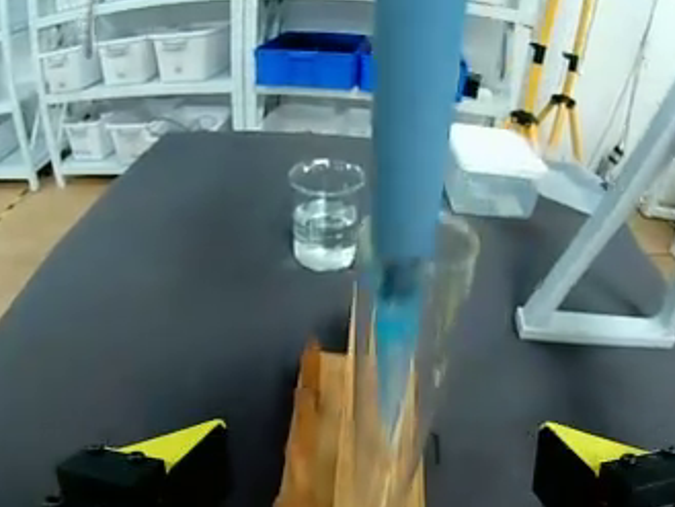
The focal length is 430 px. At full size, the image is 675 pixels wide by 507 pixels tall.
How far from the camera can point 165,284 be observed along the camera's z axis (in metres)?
0.369

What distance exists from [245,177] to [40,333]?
0.314 meters

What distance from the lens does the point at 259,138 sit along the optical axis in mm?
645

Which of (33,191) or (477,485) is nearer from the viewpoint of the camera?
(477,485)

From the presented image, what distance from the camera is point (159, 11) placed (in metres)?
1.982

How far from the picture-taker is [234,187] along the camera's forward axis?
51.4 centimetres

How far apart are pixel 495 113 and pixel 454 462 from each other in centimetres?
170.2

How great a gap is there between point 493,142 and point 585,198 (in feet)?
0.444

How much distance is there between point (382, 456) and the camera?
0.102m

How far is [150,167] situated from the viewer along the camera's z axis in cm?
56.4

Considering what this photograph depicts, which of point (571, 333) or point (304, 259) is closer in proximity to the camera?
point (571, 333)

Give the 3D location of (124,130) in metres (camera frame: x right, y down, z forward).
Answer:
(-1.049, -0.601, 1.873)

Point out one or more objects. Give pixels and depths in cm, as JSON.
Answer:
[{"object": "test tube", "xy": [407, 341], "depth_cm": 7.6}]

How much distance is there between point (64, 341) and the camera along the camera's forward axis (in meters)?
0.308

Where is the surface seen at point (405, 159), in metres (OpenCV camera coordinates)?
(0.010, -0.014, 0.062)

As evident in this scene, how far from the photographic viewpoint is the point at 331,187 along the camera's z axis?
0.375 meters

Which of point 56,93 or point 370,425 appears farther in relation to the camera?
point 56,93

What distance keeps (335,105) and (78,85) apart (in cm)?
132.9
